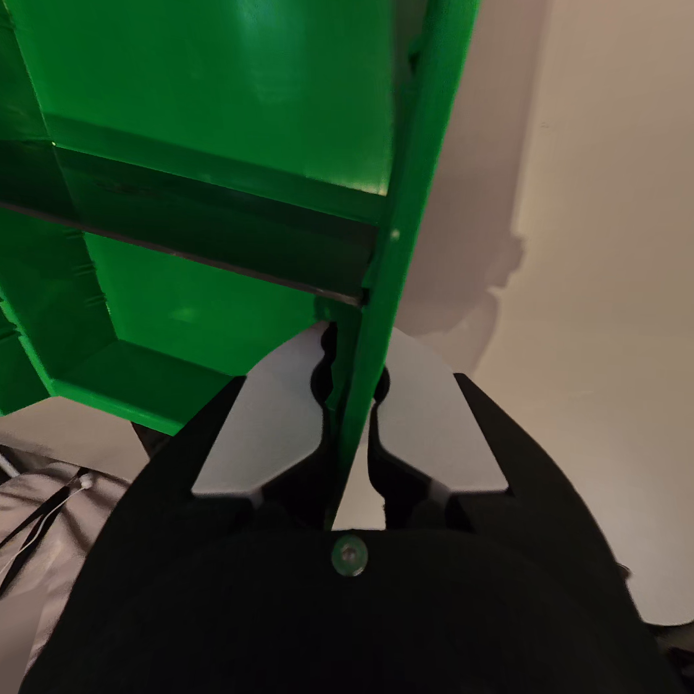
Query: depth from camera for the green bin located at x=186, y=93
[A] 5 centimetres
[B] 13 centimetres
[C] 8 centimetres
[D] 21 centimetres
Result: B
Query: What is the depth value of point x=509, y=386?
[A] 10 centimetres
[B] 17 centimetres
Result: B
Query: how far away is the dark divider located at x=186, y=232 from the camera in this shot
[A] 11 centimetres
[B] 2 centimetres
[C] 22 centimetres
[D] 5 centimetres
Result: A
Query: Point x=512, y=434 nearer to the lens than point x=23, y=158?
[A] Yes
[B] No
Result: A
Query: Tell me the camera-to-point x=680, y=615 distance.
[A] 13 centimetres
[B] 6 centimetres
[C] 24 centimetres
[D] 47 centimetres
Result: C
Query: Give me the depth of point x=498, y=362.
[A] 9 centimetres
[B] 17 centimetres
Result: B
